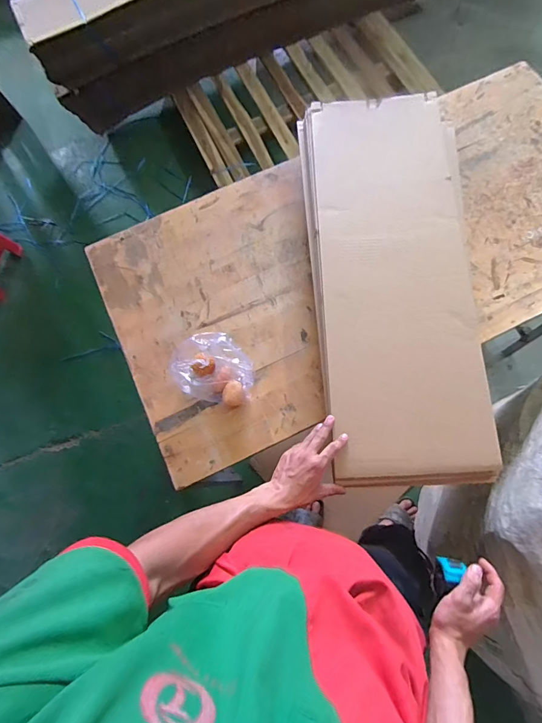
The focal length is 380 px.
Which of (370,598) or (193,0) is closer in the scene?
(370,598)

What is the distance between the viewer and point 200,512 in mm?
507

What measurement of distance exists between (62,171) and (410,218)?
1767 mm

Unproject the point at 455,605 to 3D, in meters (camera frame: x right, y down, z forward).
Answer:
(0.251, 0.332, 0.492)

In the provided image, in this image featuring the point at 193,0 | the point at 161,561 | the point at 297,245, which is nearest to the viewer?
the point at 161,561

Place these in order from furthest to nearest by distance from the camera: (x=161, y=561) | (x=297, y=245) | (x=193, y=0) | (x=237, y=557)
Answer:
(x=193, y=0) → (x=297, y=245) → (x=237, y=557) → (x=161, y=561)

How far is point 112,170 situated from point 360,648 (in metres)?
2.07

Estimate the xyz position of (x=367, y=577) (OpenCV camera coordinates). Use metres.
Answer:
(0.117, 0.262, 0.446)

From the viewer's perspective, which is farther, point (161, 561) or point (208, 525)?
point (208, 525)

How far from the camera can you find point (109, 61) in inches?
66.10

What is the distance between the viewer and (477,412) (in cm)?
63.1

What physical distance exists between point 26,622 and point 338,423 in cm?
50.5

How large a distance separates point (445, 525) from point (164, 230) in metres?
1.00

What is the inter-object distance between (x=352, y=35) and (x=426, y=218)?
5.349ft

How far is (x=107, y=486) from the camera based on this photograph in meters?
1.44

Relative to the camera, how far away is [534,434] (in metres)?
0.73

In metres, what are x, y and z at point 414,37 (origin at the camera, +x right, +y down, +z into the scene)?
(0.696, -1.562, 1.863)

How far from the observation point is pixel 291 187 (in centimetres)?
90.0

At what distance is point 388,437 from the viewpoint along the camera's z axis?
0.65 meters

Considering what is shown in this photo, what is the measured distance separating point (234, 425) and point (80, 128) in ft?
6.24

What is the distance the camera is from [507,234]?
81.4cm

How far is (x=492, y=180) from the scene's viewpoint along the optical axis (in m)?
0.85

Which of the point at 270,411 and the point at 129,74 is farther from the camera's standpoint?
the point at 129,74
